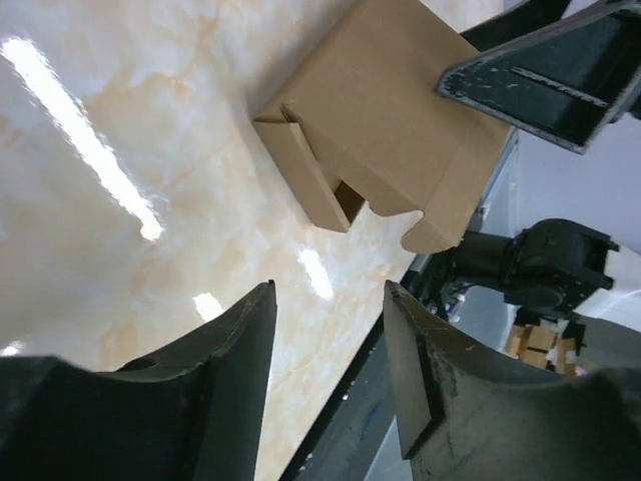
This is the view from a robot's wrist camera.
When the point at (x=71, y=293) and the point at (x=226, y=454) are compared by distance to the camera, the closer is the point at (x=226, y=454).
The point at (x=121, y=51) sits 139 millimetres from the camera.
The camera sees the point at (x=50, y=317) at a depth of 137 millimetres.
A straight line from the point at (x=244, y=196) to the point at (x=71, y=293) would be 89 millimetres long.
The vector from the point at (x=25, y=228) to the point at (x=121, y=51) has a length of 70 millimetres.
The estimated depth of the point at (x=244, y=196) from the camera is 200 millimetres.
